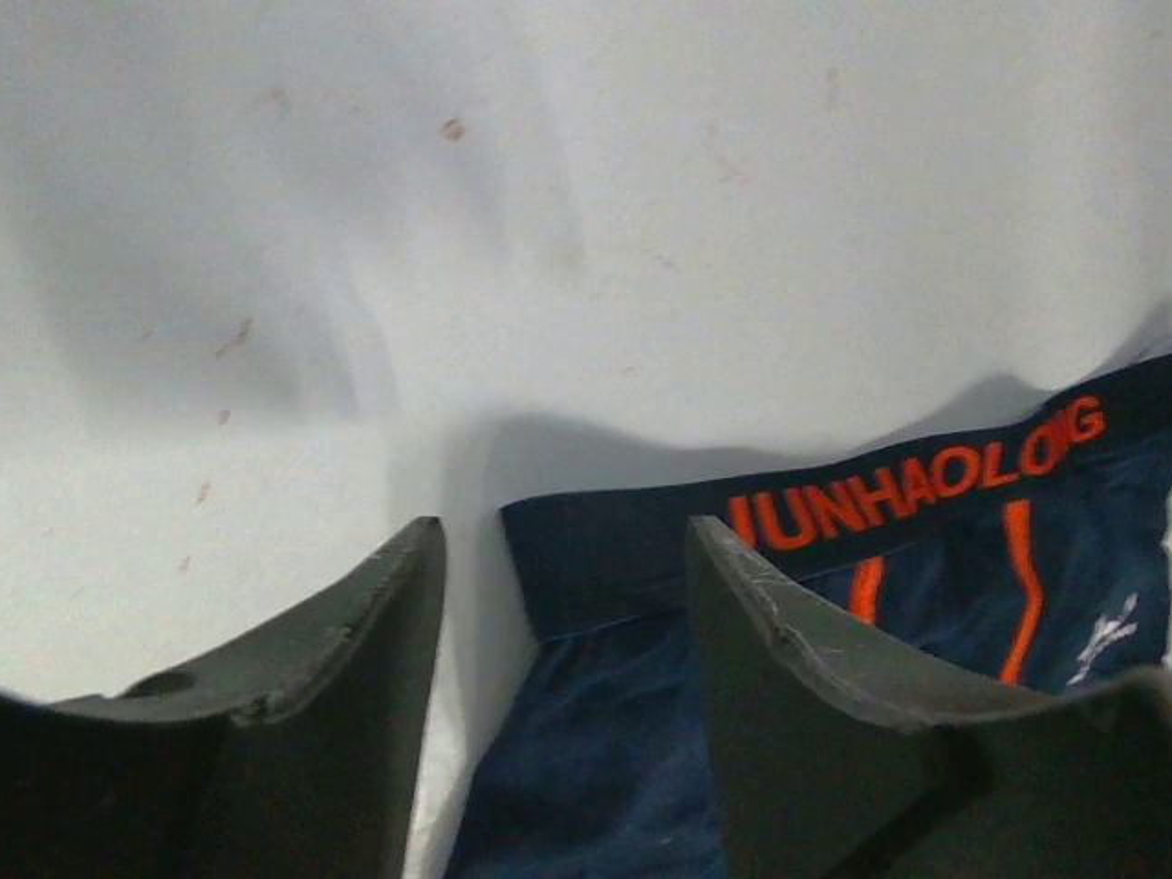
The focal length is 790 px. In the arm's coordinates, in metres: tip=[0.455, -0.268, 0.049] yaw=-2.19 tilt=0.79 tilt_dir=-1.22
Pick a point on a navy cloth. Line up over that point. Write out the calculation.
Navy cloth: at (975, 535)
Where the gripper would land: (485, 489)
Offset right in the picture ≈ 0.173 m
Offset up in the picture ≈ -0.041 m
Picture right, in the arm's axes = (cos(yaw), sin(yaw)) = (cos(-2.19), sin(-2.19)) = (-0.580, -0.814)
Picture up, in the arm's axes = (-sin(yaw), cos(yaw)) = (0.814, -0.580)
Move = offset right * picture right + offset up * picture up = 0.173 * (-0.580, -0.814) + (-0.041) * (0.814, -0.580) = (-0.134, -0.117) m
Goal = tip + move = (0.455, -0.268) + (-0.134, -0.117) = (0.321, -0.385) m
Distance to move = sqrt((-0.134)^2 + (-0.117)^2) = 0.178 m
Lined up to begin with (within 0.02 m)? 0.178 >= 0.02, so no
